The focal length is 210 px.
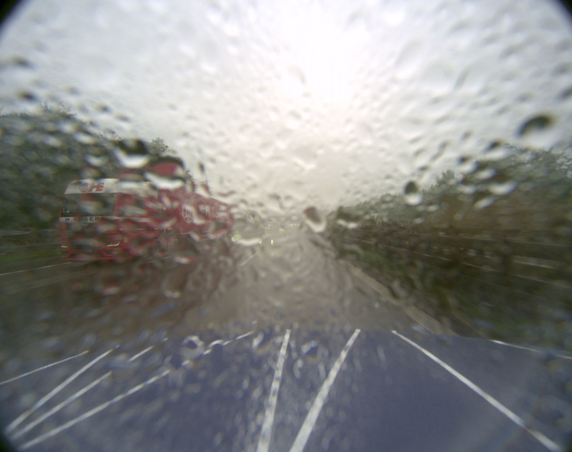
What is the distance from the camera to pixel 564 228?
320cm

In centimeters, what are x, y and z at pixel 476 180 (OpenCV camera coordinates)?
(3013, -718, 3207)

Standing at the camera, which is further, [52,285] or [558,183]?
[558,183]

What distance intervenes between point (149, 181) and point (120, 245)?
967 inches

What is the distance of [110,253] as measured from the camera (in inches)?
335

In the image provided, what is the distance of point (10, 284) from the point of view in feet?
22.1

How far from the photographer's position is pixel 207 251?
1343 cm

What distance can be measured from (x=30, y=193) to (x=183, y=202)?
21.4 metres

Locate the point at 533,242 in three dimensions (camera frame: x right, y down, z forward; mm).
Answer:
(4590, 306, 3739)

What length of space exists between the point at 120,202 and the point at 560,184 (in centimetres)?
4236

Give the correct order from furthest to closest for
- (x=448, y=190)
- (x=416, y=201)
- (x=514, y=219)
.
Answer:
(x=416, y=201) > (x=448, y=190) > (x=514, y=219)

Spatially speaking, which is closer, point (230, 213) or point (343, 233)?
point (343, 233)

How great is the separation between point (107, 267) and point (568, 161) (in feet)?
142

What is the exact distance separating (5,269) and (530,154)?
63.6 m

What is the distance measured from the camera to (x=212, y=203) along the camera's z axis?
17.8 m

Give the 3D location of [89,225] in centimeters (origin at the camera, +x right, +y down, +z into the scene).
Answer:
(-800, -2, 848)

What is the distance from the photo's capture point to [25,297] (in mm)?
5423

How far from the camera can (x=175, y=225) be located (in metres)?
12.2

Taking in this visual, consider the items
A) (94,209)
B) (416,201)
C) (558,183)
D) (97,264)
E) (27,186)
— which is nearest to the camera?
(97,264)

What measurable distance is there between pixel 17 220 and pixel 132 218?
19.6 metres

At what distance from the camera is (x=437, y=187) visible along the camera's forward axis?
5140cm

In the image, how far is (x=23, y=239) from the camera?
16.3m

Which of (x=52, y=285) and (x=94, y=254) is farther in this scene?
(x=94, y=254)
